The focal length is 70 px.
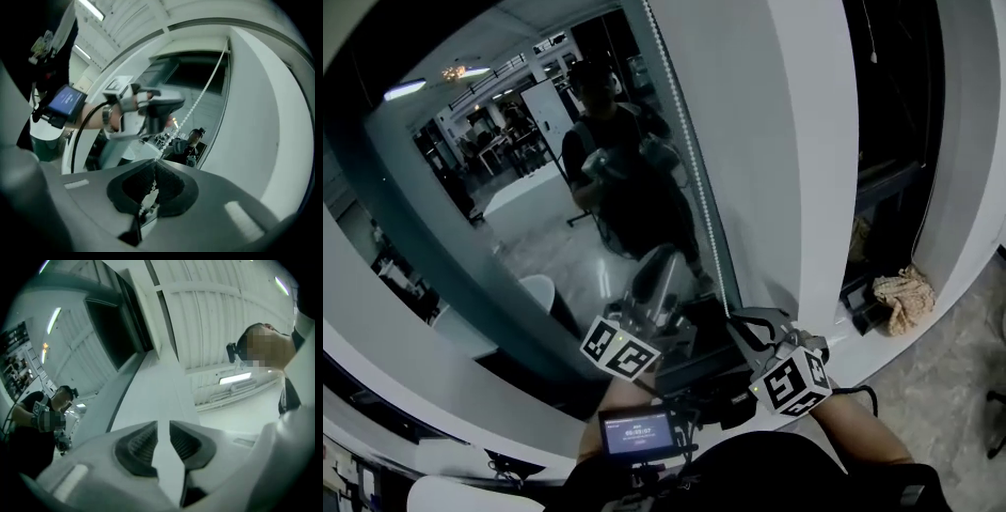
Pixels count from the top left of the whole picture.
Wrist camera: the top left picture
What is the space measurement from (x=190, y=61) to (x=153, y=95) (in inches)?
48.43

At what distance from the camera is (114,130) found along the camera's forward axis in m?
0.15

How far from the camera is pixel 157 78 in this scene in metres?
0.86

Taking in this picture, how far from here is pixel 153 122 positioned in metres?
0.17

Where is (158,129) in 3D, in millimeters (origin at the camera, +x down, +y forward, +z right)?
(15, 177, 5)

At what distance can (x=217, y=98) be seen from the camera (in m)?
1.52

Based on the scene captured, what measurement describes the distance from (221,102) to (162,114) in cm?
220.0

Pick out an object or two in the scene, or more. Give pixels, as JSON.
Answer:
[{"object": "bead chain", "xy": [196, 101]}]

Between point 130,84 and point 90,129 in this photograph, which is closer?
point 130,84

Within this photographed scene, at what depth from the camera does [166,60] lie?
1.07 metres

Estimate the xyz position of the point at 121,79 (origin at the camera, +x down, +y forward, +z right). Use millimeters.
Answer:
(-103, 150, -81)

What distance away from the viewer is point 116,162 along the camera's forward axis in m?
0.82

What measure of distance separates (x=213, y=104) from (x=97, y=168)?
2.78 metres

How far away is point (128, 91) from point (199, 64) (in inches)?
48.50

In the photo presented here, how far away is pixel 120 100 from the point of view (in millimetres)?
133

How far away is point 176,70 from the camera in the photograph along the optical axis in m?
0.99

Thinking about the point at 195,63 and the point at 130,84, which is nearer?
the point at 130,84

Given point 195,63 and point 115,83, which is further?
point 195,63
